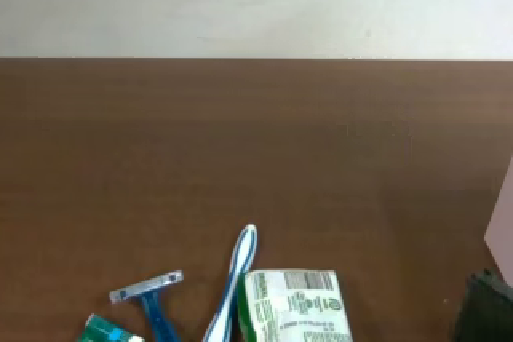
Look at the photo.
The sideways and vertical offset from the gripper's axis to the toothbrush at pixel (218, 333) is 0.00 metres to the right and 0.15 metres down.
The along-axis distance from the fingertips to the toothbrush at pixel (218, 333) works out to 0.13 metres.
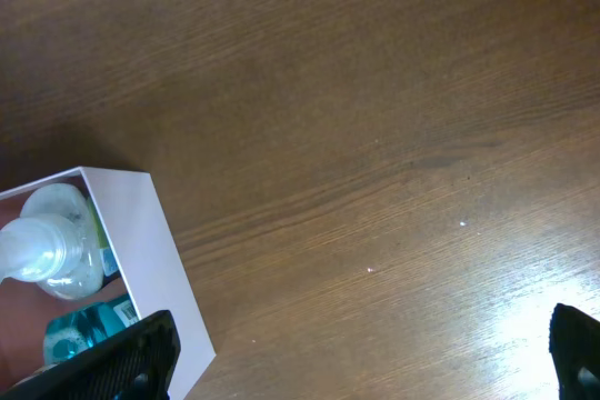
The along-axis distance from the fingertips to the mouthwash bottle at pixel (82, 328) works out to 0.10 metres.
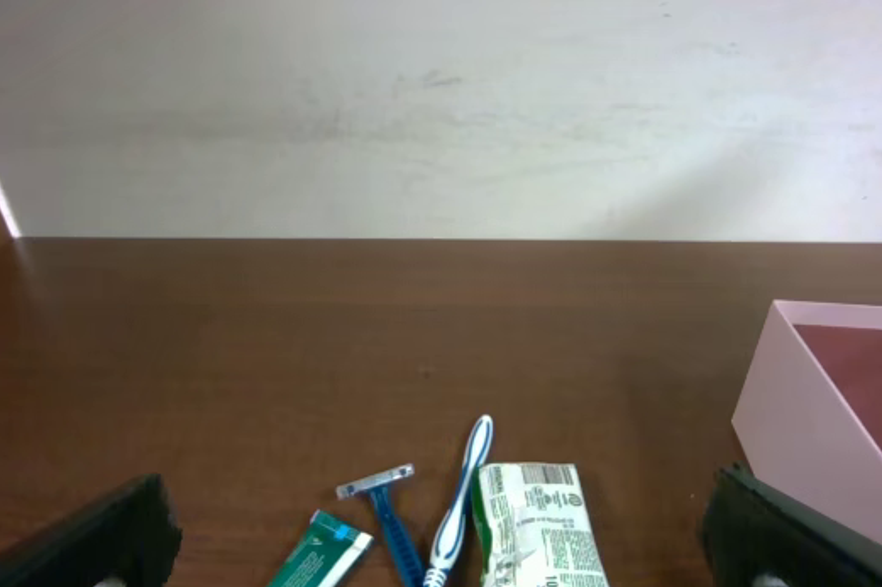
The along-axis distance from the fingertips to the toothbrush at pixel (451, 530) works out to 0.13 metres.
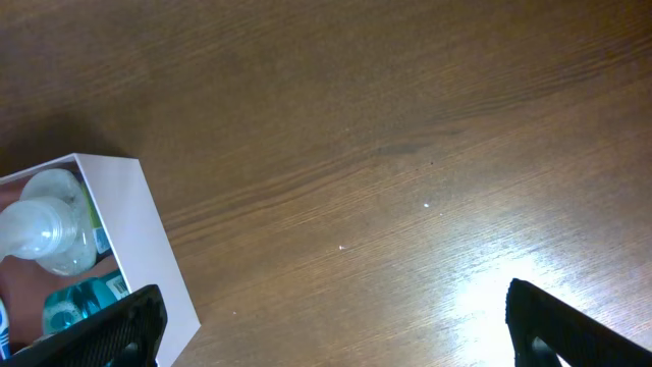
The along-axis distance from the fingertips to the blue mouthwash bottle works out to 0.11 metres.
